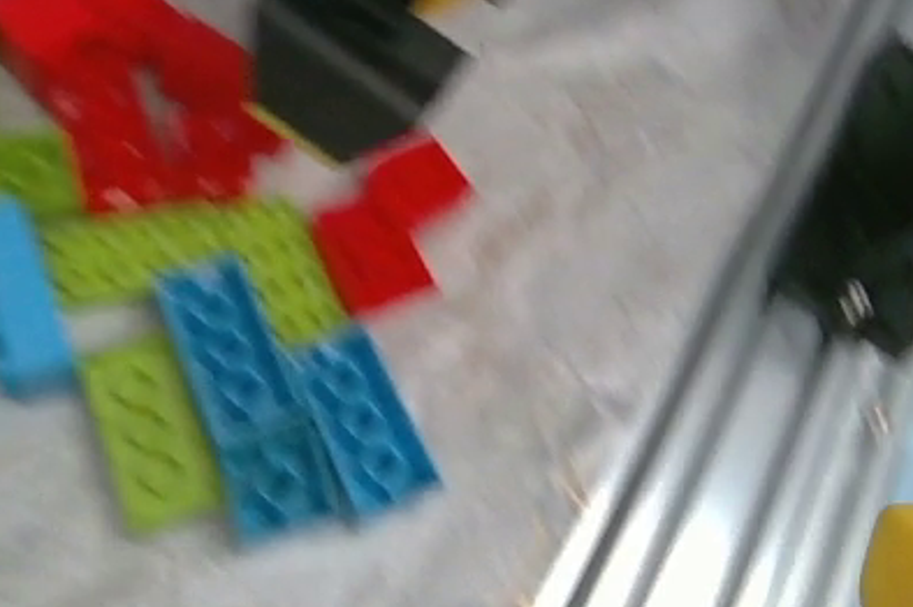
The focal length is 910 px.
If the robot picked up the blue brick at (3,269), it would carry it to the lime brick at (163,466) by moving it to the right in the frame.
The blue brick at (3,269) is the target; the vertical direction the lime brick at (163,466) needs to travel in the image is up.
